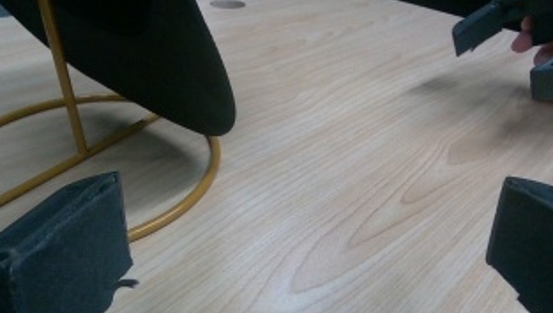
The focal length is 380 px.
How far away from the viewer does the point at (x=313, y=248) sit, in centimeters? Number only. 18.3
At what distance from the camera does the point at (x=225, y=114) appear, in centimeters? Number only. 19.2
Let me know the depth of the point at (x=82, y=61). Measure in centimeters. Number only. 22.3
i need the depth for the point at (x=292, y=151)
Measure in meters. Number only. 0.252
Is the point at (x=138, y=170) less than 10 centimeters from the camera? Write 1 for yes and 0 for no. 0
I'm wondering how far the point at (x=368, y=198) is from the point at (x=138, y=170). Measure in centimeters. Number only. 13.4
